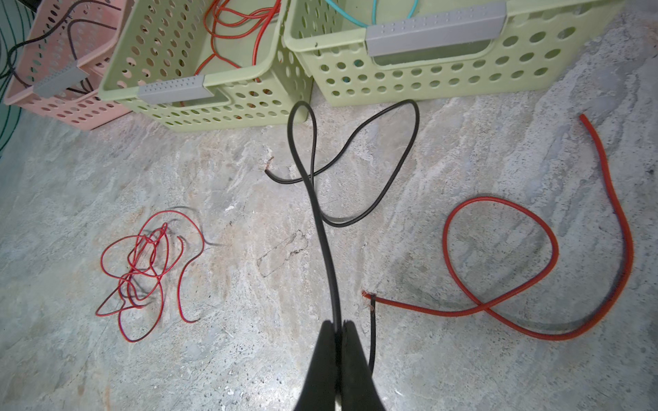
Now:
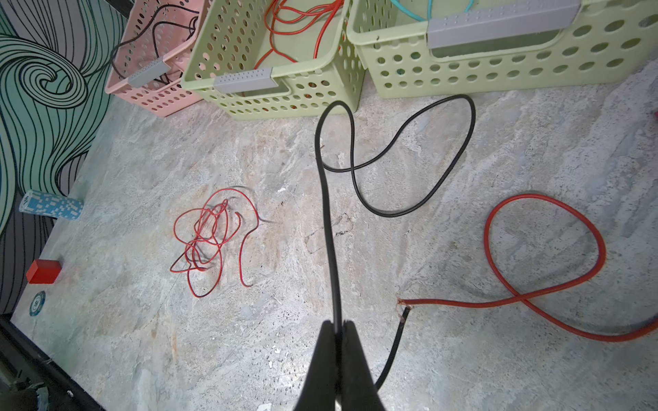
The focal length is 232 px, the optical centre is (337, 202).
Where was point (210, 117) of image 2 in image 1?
[146, 129]
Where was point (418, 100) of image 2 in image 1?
[367, 108]
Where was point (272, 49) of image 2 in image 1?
[214, 54]
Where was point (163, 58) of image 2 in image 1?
[77, 63]
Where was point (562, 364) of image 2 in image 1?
[516, 368]
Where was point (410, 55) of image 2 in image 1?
[353, 63]
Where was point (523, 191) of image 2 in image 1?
[471, 197]
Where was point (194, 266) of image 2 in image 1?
[130, 304]
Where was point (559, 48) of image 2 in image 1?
[492, 57]
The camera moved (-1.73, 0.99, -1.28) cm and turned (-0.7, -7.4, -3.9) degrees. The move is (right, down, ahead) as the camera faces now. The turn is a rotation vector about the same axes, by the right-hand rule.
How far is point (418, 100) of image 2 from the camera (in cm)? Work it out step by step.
Same point in image 1: (367, 108)
Lens distortion: small
With the camera's turn undone = (367, 108) rotated by (0.7, 7.4, 3.9) degrees = (405, 105)
Parallax in x = 405 - 418 = -13 px
Pixels from centre = 405 - 337 = 68 px
Depth = (focal length * move right - pixels from centre * move ahead) / parallax = (232 * (-1.73) - 68 * (-1.28)) / (-13) = (-401.36 - (-87.04)) / (-13) = -314.32 / (-13) = 24.2 cm
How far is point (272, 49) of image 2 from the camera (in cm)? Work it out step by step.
Same point in image 1: (214, 54)
Lens distortion: small, but non-square pixels can throw off triangulation
Depth by eye ≈ 35.9 cm
